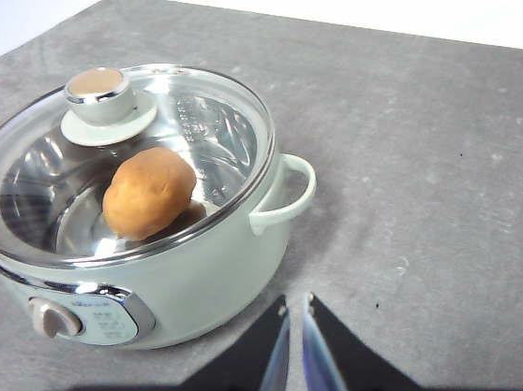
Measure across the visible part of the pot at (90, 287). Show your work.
Real size ≈ 25.2 cm
Edges: (153, 65), (153, 347)
Apparent size = 347 - 65 = 282 px
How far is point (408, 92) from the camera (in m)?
0.602
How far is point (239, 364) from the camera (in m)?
0.086
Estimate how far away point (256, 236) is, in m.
0.321
